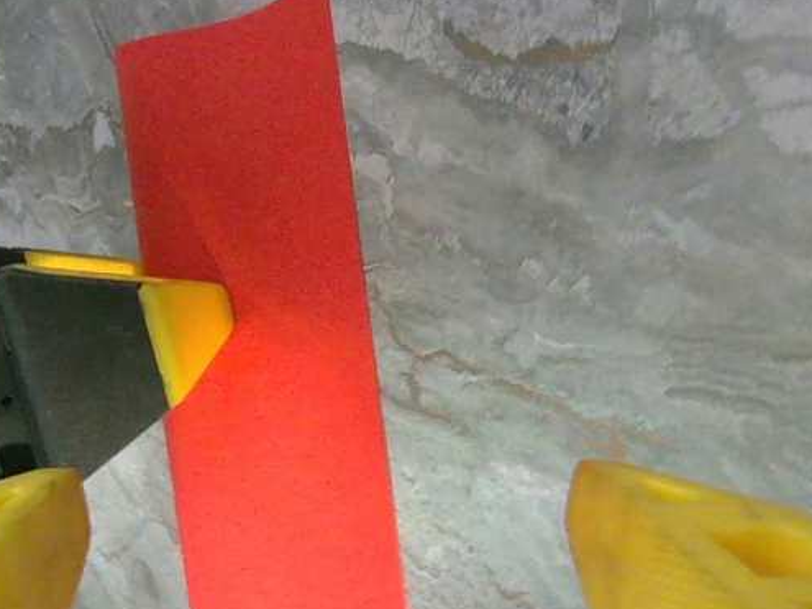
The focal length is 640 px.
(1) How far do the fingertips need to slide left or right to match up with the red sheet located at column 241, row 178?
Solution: About 1.1 inches left, I think.
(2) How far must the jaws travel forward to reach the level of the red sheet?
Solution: It's 5.2 inches.
